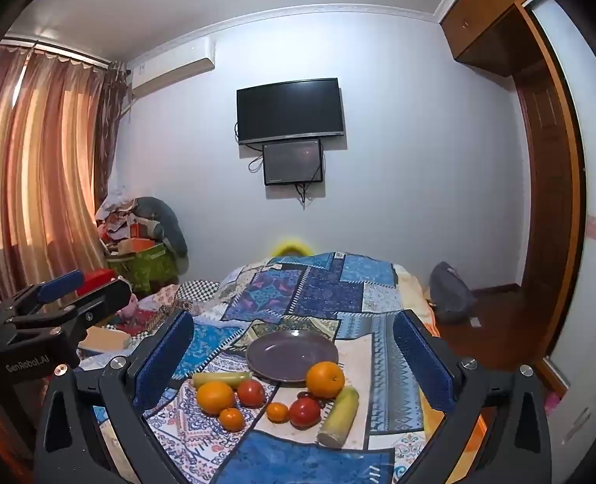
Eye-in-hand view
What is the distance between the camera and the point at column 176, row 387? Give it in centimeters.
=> 34.5 centimeters or so.
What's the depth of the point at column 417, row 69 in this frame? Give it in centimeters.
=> Estimated at 131.9 centimeters.
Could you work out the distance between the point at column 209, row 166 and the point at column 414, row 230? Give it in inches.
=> It comes to 63.2 inches.
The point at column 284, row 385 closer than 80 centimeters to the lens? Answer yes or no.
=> yes
